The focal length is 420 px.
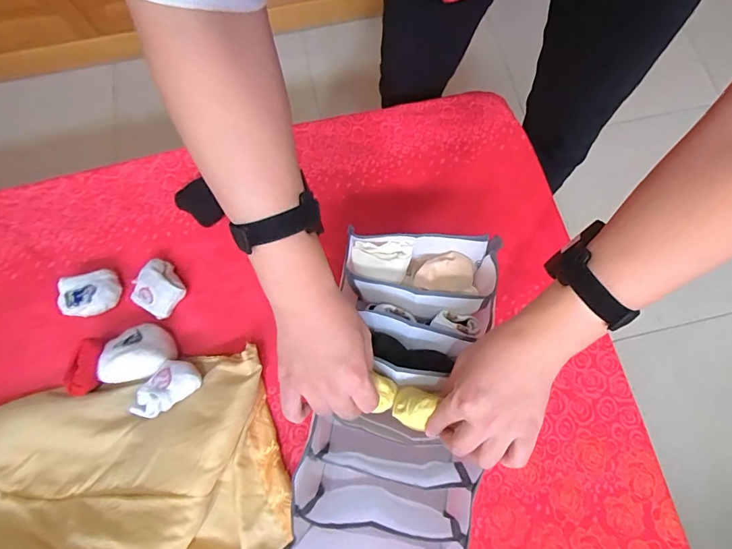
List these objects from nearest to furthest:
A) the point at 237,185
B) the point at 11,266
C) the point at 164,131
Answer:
the point at 237,185 → the point at 11,266 → the point at 164,131

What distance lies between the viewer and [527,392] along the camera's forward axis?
0.357 meters

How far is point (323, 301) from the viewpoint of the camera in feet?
1.248

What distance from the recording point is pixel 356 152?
0.660m

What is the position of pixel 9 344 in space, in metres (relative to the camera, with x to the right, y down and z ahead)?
(-0.496, 0.099, 0.641)

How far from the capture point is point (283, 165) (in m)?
0.336

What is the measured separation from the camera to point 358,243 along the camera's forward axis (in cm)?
51.3

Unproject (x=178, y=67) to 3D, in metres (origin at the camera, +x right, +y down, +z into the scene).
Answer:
(-0.118, -0.132, 0.279)

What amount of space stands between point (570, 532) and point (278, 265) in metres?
0.453

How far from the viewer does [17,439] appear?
0.573 metres

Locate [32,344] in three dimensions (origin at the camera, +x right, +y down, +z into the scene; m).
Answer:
(-0.462, 0.099, 0.635)

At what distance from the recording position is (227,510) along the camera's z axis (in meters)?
0.515

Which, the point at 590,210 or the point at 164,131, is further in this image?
the point at 164,131

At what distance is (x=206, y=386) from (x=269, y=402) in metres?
0.080

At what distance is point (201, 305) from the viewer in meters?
0.616

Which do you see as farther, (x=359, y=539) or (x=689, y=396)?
(x=689, y=396)

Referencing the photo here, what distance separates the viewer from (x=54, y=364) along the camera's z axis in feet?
2.019

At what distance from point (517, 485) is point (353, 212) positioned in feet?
1.418

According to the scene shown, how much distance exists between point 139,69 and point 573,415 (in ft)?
5.062

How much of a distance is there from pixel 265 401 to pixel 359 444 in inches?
5.31

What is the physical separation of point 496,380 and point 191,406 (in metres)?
0.380

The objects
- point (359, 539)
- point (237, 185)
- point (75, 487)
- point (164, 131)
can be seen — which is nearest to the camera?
point (237, 185)
